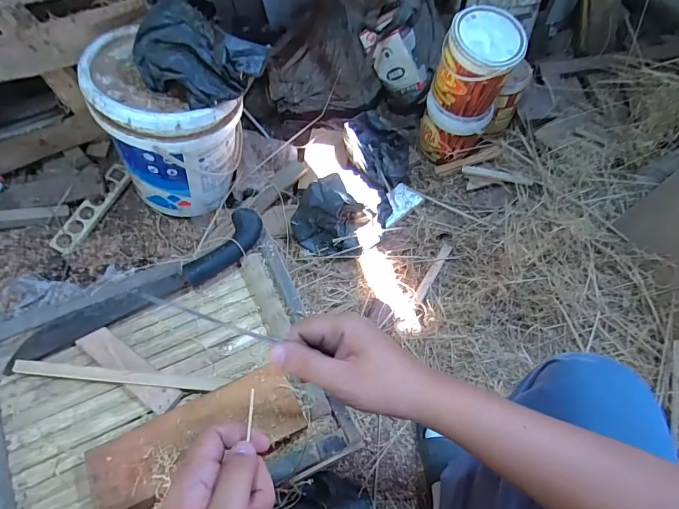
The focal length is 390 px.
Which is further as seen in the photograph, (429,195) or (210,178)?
(429,195)

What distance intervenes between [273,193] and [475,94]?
56.6 centimetres

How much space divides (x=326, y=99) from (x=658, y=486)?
1.200m

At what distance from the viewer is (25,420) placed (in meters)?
0.465

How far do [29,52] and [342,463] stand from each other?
107.0 cm

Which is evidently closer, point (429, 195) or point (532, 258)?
point (532, 258)

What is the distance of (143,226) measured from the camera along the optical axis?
3.487 ft

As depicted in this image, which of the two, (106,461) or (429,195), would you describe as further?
(429,195)

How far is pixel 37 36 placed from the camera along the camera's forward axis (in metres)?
0.865

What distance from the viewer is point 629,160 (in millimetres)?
1068

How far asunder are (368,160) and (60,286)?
0.796 meters

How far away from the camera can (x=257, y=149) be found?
3.656ft

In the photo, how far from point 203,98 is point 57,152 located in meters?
0.583

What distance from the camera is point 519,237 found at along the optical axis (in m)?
0.974

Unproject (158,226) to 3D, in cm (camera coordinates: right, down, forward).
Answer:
(-47.6, -7.2, 106.4)

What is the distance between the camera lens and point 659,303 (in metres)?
0.857

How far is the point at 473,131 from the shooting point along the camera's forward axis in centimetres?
108.3

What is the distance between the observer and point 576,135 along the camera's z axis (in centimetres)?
109.4

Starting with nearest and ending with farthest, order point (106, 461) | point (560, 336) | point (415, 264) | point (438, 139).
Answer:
point (106, 461) → point (560, 336) → point (415, 264) → point (438, 139)

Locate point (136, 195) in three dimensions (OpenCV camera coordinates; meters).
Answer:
(-0.550, -0.156, 1.100)

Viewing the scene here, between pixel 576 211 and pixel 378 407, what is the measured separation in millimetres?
924

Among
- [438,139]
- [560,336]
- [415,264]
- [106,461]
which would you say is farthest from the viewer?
[438,139]

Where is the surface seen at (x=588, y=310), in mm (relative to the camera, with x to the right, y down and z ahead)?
(581, 132, 888)
